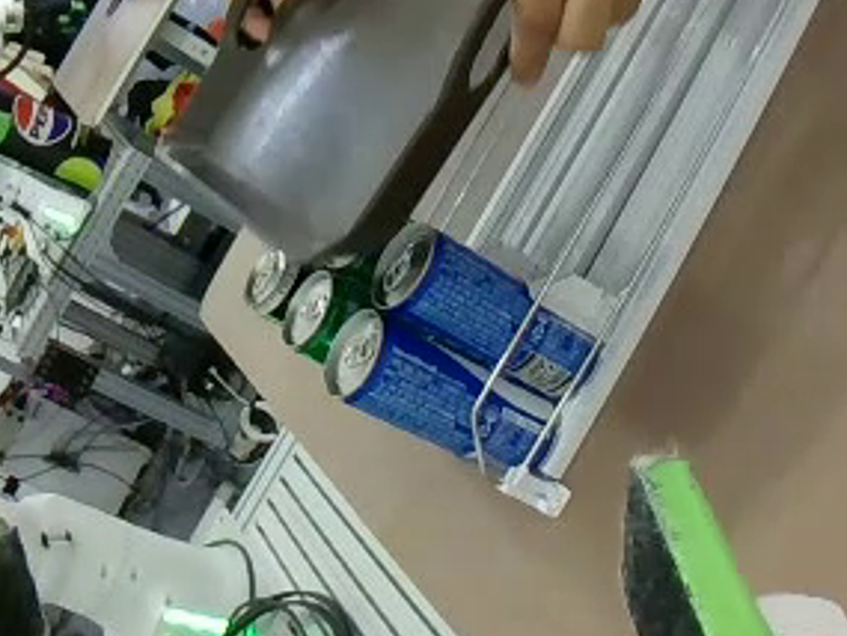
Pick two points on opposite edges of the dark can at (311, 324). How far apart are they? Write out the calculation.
True size ≈ 5.2 cm
Edges: (294, 349), (343, 278)
Size in pixels = √((343 - 294)² + (349 - 278)²) = 86 px
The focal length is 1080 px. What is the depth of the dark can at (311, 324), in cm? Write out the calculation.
Distance from the camera = focal length · true size / size in pixels = 1080 · 5.2 / 86 = 65.3 cm
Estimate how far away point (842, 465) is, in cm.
45.7
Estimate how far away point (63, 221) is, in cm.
270.9
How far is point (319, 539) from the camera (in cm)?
105.4
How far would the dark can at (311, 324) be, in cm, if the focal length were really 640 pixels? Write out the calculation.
Distance from the camera = focal length · true size / size in pixels = 640 · 5.2 / 86 = 38.7 cm
